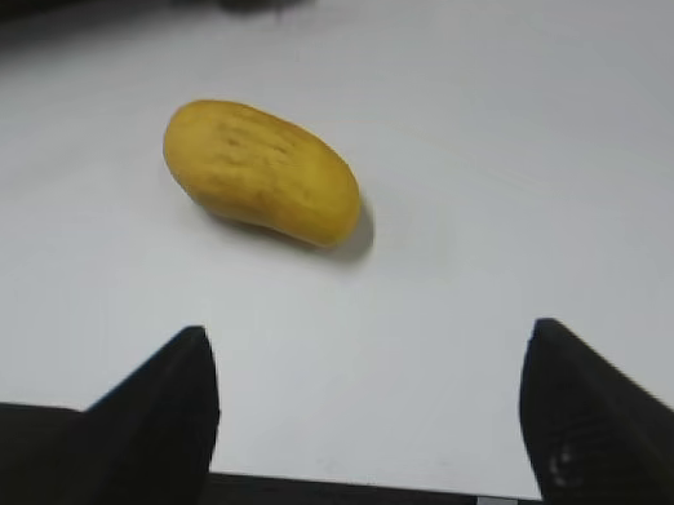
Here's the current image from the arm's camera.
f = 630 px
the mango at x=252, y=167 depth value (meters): 0.316
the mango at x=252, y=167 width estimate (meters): 0.056
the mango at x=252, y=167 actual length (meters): 0.106
